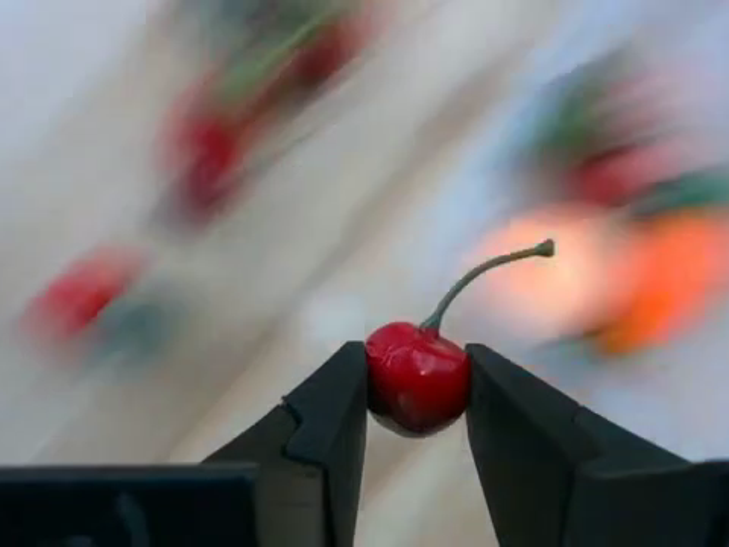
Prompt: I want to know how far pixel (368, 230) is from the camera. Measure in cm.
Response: about 20.7 cm

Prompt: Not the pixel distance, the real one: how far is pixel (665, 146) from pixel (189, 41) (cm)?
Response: about 23.8 cm

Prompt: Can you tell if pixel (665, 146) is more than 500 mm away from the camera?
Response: no

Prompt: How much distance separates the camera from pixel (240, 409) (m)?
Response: about 0.187 m

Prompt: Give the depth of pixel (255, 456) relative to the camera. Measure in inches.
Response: about 2.3 in

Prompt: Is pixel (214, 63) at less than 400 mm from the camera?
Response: yes

